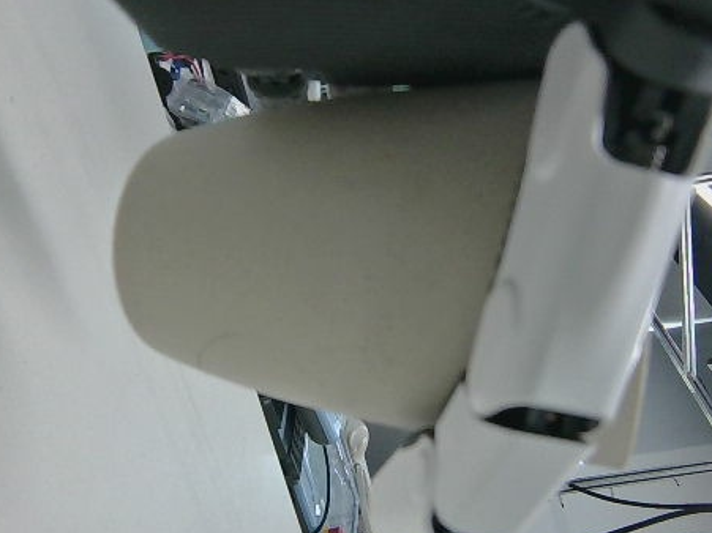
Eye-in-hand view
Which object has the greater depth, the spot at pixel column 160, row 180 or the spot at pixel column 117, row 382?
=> The spot at pixel column 117, row 382.
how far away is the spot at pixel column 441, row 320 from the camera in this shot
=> 10.4 cm.
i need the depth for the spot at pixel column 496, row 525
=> 10.2 cm.
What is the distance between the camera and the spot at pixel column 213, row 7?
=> 8.3 cm.
